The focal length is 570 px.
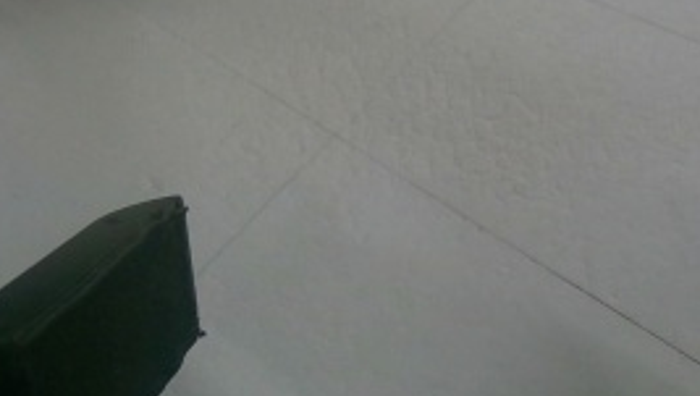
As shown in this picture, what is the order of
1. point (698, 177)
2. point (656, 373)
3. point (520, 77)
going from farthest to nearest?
point (520, 77)
point (698, 177)
point (656, 373)

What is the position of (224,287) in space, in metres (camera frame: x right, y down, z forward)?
(-0.034, 0.024, 0.162)

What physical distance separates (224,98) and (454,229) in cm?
9.3

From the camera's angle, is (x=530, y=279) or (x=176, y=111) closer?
(x=530, y=279)

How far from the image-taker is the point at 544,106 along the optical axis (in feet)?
0.553

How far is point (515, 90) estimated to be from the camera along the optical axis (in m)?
0.173

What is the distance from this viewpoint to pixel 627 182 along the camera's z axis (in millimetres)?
150

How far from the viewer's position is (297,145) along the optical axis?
18.1 centimetres

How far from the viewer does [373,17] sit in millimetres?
202

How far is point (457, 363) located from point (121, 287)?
0.291 ft

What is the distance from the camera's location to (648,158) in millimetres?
152

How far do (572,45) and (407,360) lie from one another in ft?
0.371

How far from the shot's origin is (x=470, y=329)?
0.463ft

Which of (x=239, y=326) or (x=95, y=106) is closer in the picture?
(x=239, y=326)

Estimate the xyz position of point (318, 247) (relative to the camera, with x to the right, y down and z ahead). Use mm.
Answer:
(-8, 14, 162)

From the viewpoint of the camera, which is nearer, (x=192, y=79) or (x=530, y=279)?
(x=530, y=279)

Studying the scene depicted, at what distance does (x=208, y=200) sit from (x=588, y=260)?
4.36 inches

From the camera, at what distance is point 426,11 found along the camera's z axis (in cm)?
19.8

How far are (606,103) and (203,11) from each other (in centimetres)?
15.1

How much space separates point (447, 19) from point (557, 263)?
3.78 inches

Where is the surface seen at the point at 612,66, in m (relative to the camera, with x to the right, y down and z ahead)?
(0.083, -0.041, 0.170)

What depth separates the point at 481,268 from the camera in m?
0.148

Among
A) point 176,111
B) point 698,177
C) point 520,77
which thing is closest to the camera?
point 698,177
